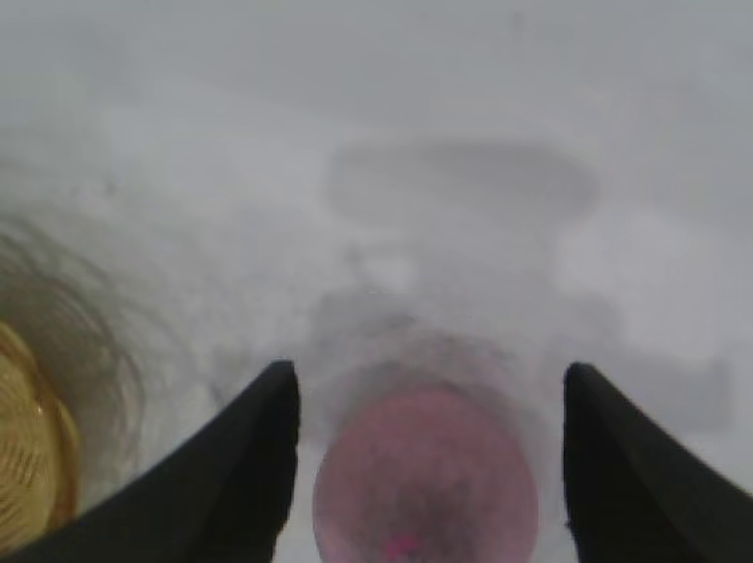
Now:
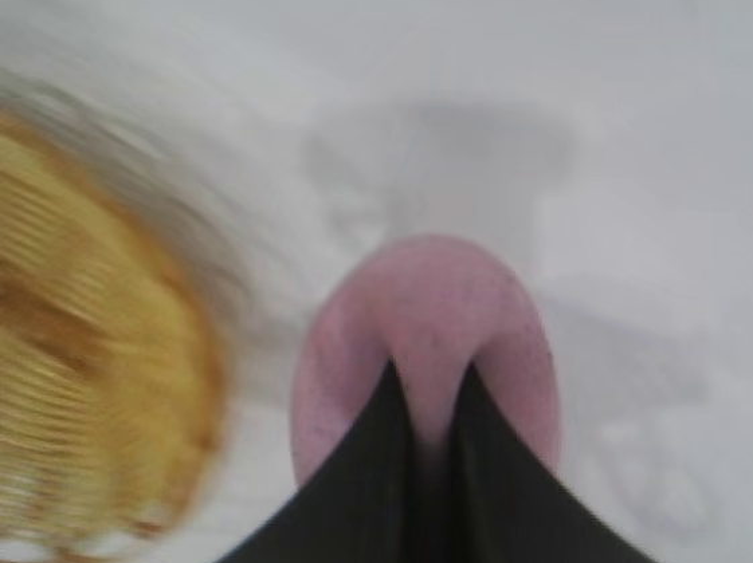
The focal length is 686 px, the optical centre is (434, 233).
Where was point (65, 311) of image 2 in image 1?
out of view
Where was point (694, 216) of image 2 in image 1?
[526, 203]
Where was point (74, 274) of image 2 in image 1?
out of view
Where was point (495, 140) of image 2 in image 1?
[313, 164]
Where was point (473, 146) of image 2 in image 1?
[292, 174]
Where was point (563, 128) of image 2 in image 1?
[377, 139]
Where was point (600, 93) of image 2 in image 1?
[407, 97]
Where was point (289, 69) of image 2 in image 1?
[94, 132]
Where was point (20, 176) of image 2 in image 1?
out of view
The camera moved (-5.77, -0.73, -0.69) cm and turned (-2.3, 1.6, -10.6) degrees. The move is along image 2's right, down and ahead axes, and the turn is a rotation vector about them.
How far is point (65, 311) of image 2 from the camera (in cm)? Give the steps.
Same point in image 1: out of view, so can't triangulate
Depth ≈ 22.9 cm
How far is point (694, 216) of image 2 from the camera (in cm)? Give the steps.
Same point in image 1: (526, 203)
Lens distortion: small
With the camera's turn undone = (526, 203) rotated by (2.3, -1.6, 10.6) degrees = (513, 191)
Parallax in x = 513 - 694 = -181 px
Pixels from centre = 513 - 434 = 79 px
Depth = (focal length · move right - pixels from centre · move ahead) / parallax = (686 · (-5.77) - 79 · (-0.69)) / (-181) = (-3958.22 - (-54.51)) / (-181) = -3903.71 / (-181) = 21.6 cm
